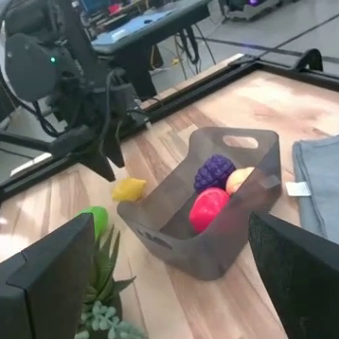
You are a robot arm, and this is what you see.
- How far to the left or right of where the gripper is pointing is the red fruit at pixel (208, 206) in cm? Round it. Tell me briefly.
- Around 7 cm to the right.
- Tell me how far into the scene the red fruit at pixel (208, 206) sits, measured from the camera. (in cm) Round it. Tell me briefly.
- Approximately 37 cm.
